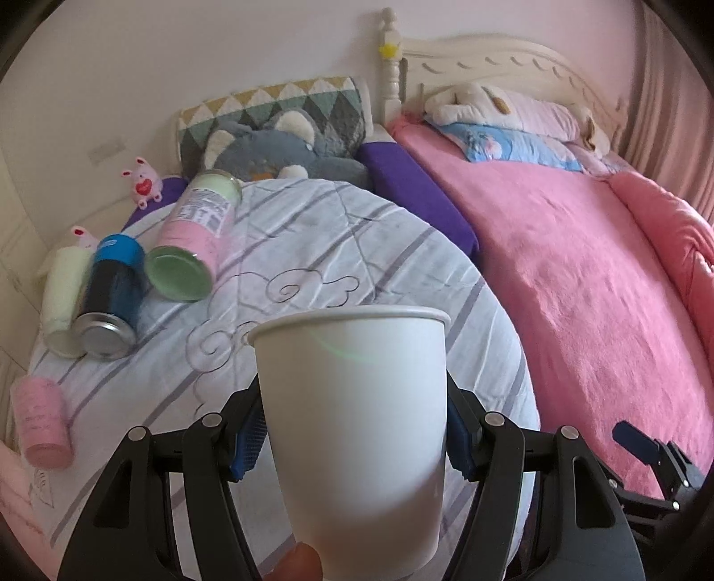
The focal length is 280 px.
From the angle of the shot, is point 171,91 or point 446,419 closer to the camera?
point 446,419

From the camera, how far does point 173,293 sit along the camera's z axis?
20.9 cm

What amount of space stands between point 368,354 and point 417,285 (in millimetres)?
160

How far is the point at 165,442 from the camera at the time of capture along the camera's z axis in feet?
0.205

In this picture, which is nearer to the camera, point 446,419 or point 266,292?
point 446,419

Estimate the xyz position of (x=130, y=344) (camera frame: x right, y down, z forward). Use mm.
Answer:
(-185, 43, 175)

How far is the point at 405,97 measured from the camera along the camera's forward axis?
0.900 m

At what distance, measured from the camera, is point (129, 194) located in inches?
39.59

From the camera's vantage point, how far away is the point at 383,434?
6.3cm

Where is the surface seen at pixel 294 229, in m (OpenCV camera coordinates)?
(-0.057, -0.067, 0.273)

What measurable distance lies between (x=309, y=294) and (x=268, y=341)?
0.463 ft

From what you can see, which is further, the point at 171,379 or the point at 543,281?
the point at 543,281

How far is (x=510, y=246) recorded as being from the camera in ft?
1.588

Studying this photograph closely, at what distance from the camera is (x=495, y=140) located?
0.744 metres

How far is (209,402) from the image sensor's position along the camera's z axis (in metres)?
0.159

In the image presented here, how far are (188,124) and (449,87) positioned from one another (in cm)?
103.2

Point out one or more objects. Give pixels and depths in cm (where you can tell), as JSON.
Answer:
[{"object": "pale yellow can", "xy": [63, 295]}, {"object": "grey plush toy", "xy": [277, 152], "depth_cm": 71.8}, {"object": "blue can", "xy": [112, 300]}, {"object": "striped white quilt", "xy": [313, 250], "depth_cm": 24.9}, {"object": "pink blanket", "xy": [580, 277], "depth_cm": 41.1}, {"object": "white paper cup", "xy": [353, 429], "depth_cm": 6.3}]

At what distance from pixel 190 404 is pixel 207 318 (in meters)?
0.074
